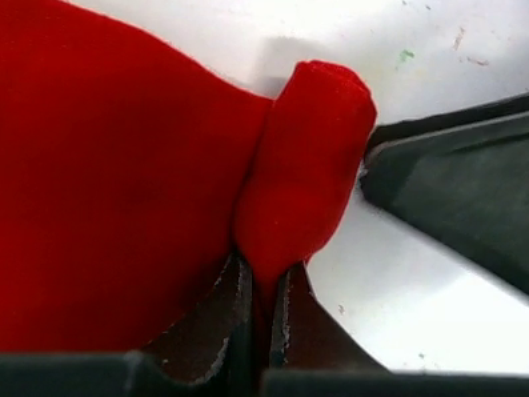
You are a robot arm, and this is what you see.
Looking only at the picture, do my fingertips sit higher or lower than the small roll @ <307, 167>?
lower
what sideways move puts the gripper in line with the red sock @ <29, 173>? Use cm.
5.3 cm to the left
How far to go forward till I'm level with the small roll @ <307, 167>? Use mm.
11 mm
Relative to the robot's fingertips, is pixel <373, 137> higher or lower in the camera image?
higher
